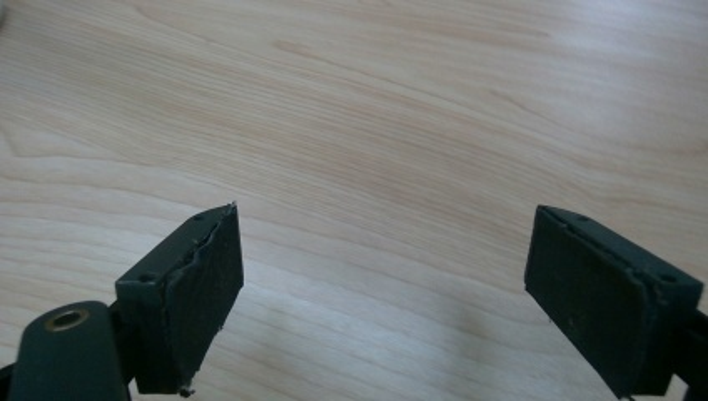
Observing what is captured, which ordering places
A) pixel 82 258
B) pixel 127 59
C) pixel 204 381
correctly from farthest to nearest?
1. pixel 127 59
2. pixel 82 258
3. pixel 204 381

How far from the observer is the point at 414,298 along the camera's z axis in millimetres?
123

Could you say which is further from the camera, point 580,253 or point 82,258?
point 82,258

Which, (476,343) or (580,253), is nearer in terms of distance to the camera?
(580,253)

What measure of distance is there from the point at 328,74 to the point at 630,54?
0.162 metres

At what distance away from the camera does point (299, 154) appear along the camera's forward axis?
0.510 feet

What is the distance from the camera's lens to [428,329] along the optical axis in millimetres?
118

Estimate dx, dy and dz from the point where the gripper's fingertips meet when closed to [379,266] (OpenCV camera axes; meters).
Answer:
(0.001, 0.017, 0.017)

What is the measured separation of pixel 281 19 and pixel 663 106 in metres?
0.202

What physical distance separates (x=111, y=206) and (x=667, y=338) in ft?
0.559

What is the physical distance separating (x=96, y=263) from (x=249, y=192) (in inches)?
2.33

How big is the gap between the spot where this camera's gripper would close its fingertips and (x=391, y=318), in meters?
0.033

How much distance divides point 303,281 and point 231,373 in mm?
35

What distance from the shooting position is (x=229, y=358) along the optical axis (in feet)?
0.371

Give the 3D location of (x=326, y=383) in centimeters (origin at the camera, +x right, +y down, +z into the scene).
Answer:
(-0.8, 5.6, 11.0)

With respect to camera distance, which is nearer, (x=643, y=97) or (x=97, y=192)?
(x=97, y=192)

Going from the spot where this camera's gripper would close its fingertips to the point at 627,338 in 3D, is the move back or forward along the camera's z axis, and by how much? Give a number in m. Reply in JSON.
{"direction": "back", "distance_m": 0.047}

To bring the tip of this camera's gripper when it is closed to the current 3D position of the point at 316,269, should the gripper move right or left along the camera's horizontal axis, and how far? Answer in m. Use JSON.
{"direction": "left", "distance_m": 0.022}

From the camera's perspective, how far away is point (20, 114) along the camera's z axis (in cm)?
16.7

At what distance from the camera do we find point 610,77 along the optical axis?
7.22 inches

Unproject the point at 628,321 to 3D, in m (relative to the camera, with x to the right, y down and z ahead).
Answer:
(0.049, 0.022, 0.064)

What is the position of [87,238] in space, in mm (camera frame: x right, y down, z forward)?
(-99, 14, 134)

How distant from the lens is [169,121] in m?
0.166

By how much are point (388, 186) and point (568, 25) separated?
156 mm

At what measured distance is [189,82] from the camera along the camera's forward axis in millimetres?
179

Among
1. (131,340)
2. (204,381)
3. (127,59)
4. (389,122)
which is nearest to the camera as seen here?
(131,340)

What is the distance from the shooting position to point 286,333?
0.117 meters
